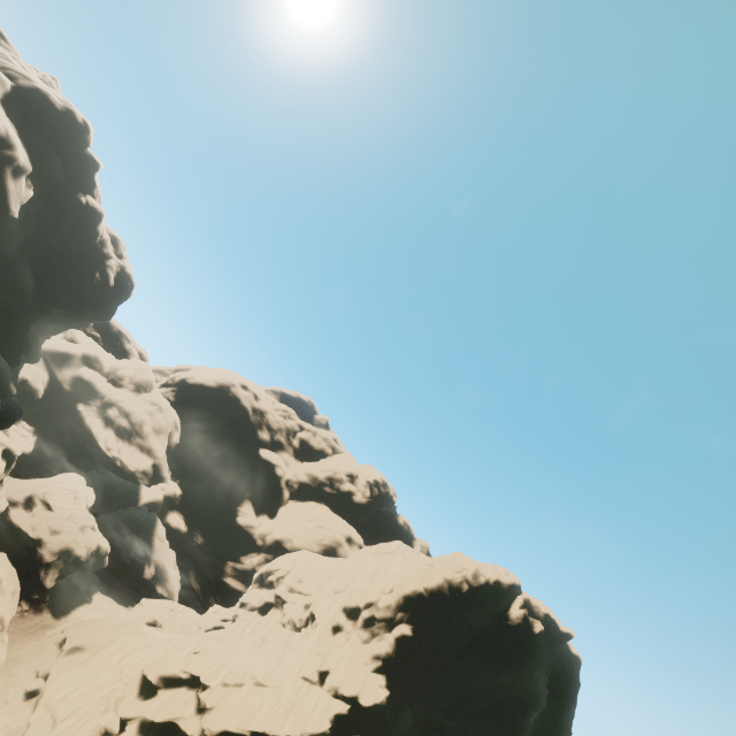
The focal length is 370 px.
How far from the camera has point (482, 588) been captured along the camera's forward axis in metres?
43.3

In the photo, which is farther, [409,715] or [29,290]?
[29,290]

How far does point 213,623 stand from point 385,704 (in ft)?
106

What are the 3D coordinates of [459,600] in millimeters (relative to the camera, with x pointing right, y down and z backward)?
(10504, 26756, -42281)

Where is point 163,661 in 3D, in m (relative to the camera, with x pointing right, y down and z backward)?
(-20.14, 28.99, -36.31)

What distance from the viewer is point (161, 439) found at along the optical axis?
77.9 metres

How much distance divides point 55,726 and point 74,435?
5334 centimetres

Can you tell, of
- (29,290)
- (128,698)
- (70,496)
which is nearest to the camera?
(128,698)

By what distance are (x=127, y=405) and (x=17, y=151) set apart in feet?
172

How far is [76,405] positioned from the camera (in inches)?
2837

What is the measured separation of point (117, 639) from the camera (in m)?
40.1

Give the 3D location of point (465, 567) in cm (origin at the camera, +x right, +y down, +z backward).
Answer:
(1177, 2416, -4456)

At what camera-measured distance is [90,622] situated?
136ft

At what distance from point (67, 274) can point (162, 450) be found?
38.6 meters

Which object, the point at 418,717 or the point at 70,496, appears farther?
the point at 70,496

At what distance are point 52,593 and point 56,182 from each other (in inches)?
2011

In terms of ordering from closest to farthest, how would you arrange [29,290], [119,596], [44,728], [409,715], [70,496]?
[44,728], [409,715], [29,290], [70,496], [119,596]

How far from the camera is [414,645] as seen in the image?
39.2 m

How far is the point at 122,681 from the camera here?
1420 inches

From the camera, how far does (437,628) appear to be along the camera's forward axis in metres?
41.0

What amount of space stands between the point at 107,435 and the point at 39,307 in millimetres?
29674

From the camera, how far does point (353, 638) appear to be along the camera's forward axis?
42.1 metres

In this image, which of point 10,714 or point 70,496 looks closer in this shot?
point 10,714
